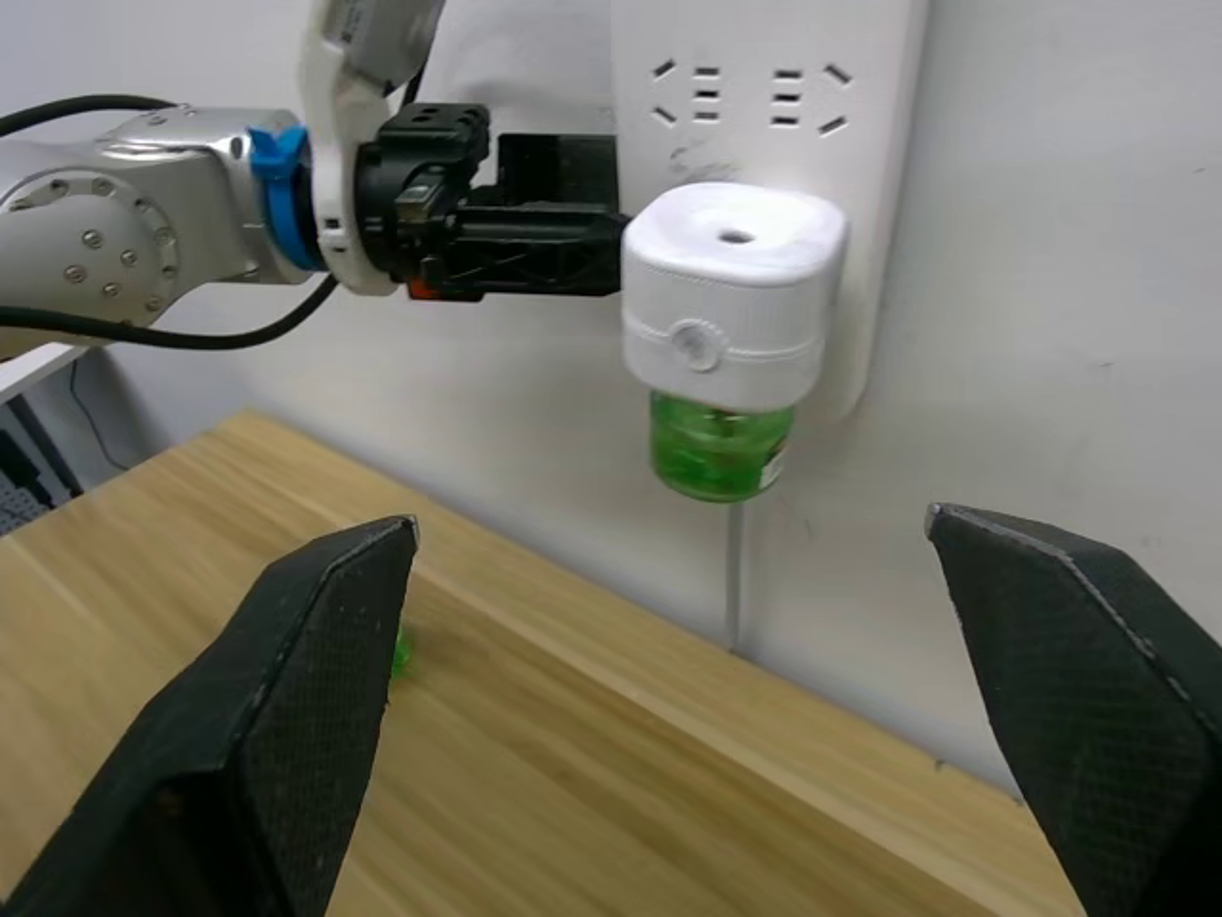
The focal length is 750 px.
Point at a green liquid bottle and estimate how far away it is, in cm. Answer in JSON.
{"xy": [718, 457], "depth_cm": 21.5}
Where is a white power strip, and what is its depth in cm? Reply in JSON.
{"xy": [774, 94], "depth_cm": 20.6}
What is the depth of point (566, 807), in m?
0.341
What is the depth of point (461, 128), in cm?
23.7
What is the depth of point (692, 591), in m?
0.415
